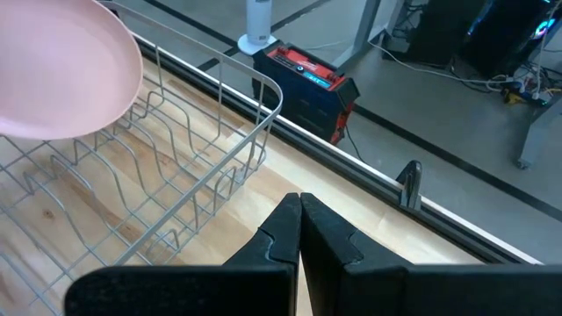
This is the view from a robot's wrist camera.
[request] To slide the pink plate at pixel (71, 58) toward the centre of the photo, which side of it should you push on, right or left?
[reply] Left.
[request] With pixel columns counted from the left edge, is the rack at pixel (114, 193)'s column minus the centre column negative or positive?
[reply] Negative.
